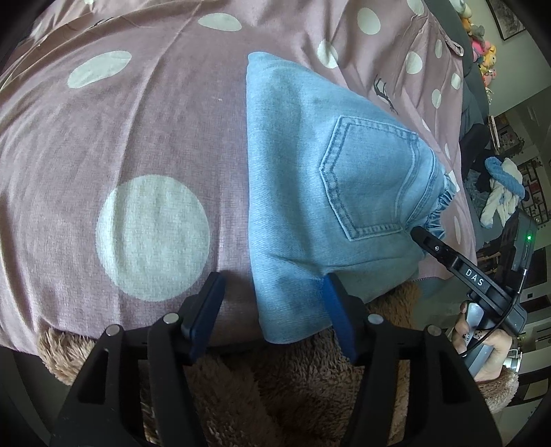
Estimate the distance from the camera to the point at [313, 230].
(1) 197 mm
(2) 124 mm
2
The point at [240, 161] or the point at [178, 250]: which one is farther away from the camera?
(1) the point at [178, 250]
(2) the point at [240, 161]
2
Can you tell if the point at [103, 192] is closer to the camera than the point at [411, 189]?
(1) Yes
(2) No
1
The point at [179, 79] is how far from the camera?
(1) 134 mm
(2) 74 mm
1
